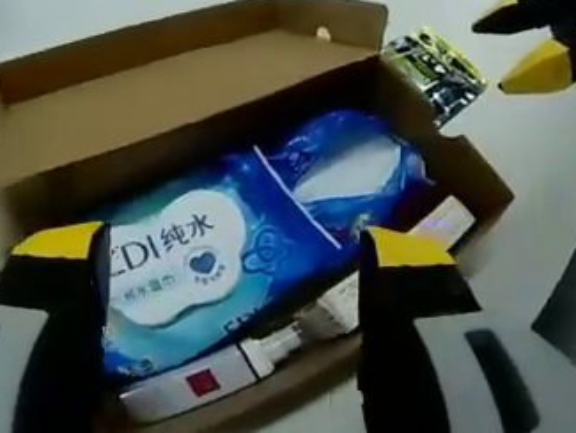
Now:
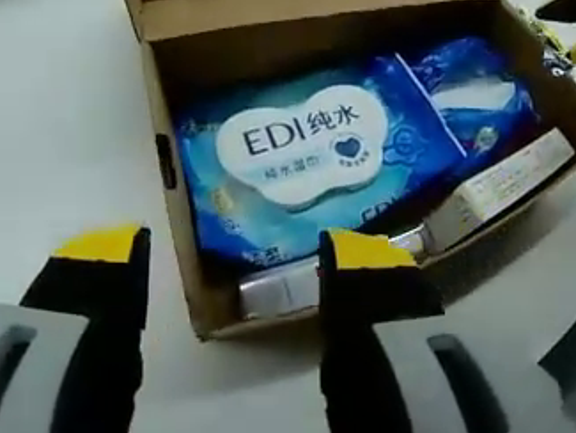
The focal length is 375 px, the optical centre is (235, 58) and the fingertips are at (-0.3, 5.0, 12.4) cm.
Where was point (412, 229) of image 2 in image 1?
[284, 328]
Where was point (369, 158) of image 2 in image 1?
[225, 272]
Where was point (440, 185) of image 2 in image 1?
[310, 286]
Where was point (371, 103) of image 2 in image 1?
[228, 208]
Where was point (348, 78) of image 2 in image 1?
[203, 182]
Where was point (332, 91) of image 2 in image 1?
[186, 199]
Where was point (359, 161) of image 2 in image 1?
[214, 276]
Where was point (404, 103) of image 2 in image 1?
[265, 202]
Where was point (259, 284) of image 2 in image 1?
[138, 393]
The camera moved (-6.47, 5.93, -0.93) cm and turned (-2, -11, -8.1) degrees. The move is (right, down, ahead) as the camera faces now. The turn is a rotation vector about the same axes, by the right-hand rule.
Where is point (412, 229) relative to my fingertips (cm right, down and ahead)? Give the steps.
In image 1: (284, 328)
Lens distortion: too large to triangulate
Depth ≈ 19.5 cm
Right of the camera ≈ 10.9 cm
Down from the camera ≈ 10.6 cm
Offset = (right, down, depth) − fingertips = (10.9, 10.6, 19.5) − (-0.3, 5.0, 12.4) = (11.2, 5.6, 7.1) cm
Between the fingers? no
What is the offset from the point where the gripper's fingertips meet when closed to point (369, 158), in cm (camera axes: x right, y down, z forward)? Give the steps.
In image 1: (225, 272)
Lens distortion: too large to triangulate
Depth ≈ 20.9 cm
Right of the camera ≈ 8.0 cm
Down from the camera ≈ 6.0 cm
Offset = (right, down, depth) − fingertips = (8.0, 6.0, 20.9) − (-0.3, 5.0, 12.4) = (8.3, 1.0, 8.5) cm
Between the fingers? no
